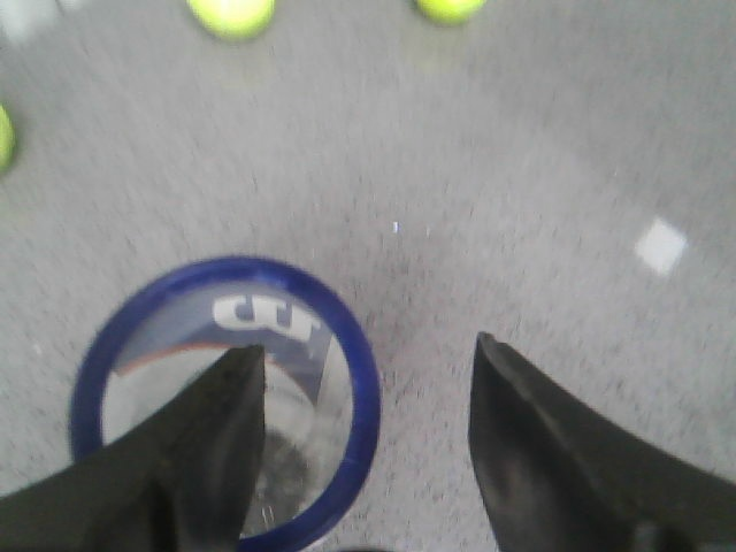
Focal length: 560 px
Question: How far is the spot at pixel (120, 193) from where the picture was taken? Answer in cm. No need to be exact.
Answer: 39 centimeters, roughly.

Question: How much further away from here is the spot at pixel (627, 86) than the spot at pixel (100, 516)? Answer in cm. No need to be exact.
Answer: Roughly 44 centimeters.

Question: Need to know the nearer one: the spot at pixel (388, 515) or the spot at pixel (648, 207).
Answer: The spot at pixel (388, 515) is nearer the lens.

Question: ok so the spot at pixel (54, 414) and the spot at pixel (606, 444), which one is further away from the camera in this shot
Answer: The spot at pixel (54, 414) is deeper.

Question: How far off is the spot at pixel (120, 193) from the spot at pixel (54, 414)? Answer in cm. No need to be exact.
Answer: ~15 centimeters

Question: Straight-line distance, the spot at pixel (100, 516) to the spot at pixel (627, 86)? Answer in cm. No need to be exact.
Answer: It comes to 54 centimeters.

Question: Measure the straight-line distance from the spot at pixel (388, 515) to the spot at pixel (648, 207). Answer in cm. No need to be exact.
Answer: About 30 centimeters.

